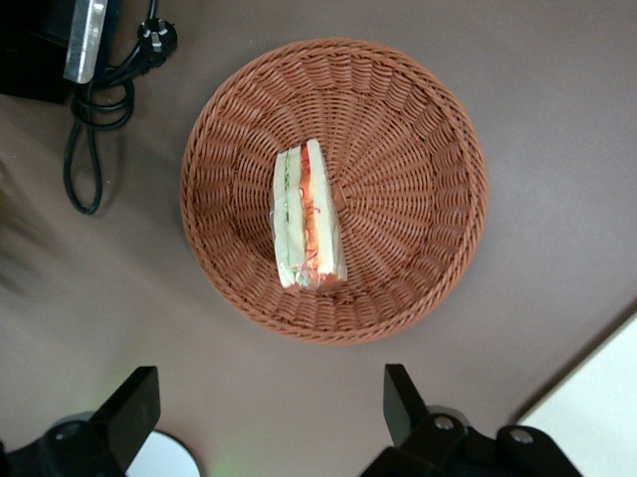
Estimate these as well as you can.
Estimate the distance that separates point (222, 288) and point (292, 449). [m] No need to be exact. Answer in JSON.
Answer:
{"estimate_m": 0.25}
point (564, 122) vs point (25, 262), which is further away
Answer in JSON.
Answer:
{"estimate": "point (25, 262)"}
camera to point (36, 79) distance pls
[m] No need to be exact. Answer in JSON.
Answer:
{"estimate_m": 0.36}
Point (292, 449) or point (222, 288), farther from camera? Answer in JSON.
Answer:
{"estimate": "point (292, 449)"}
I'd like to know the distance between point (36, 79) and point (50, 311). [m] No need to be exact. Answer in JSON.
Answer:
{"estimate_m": 0.29}
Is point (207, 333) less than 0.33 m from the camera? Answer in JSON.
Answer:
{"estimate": false}
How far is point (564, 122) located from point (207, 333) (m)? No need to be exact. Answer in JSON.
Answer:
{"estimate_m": 0.46}
